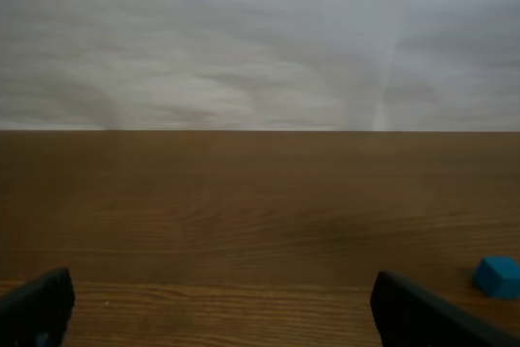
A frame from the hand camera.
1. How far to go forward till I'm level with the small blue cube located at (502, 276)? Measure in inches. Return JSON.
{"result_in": 6.0}
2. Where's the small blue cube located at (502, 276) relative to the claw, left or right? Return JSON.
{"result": "right"}
